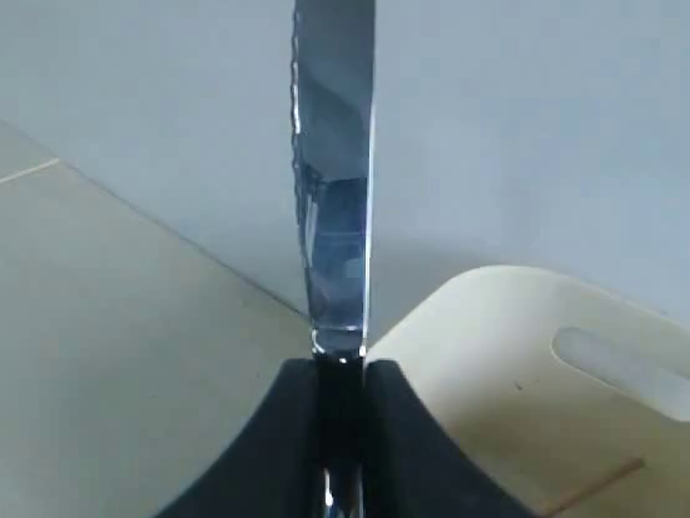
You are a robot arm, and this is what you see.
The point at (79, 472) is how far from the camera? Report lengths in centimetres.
37.6 cm
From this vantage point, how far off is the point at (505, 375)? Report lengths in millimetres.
364 mm
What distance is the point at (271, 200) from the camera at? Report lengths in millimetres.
461 mm
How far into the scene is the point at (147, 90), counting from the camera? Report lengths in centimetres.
50.1 cm
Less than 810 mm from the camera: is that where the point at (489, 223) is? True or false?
true
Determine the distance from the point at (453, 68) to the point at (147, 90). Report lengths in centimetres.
28.4 cm
